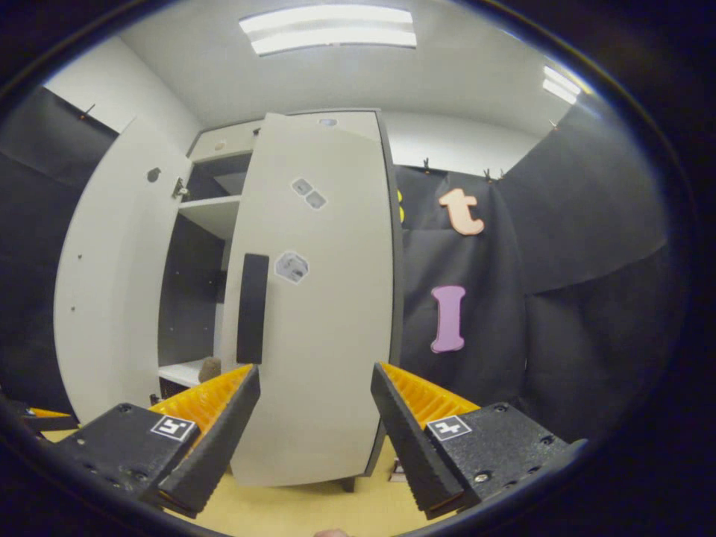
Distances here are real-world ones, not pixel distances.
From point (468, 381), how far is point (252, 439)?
83.5 centimetres

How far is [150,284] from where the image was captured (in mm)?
360

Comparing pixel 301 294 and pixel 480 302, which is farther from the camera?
pixel 480 302

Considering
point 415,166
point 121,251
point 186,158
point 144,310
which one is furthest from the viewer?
point 415,166

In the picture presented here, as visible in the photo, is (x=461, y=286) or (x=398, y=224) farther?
(x=461, y=286)

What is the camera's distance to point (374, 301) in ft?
1.22

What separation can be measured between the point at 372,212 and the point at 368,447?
0.47 metres

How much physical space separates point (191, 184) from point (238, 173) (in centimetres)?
14.7

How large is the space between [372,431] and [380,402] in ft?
0.96

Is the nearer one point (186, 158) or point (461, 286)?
point (186, 158)

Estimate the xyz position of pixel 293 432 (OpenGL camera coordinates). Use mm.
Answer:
(-89, -306, -293)

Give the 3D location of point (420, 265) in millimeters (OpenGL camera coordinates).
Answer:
(248, 16, -922)

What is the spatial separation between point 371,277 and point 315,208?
161 mm

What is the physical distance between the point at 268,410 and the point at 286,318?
177 millimetres

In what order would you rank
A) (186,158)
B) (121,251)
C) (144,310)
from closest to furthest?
(121,251), (144,310), (186,158)

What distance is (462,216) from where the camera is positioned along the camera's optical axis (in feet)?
3.28

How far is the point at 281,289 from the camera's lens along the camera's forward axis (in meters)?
0.34

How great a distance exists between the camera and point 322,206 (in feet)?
1.29

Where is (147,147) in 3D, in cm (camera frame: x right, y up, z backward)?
(-44.1, 32.1, -29.9)

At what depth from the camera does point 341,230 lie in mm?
390

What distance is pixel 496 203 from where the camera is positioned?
1.04 metres

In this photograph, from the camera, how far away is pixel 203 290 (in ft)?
1.90

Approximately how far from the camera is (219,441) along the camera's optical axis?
2.31 inches
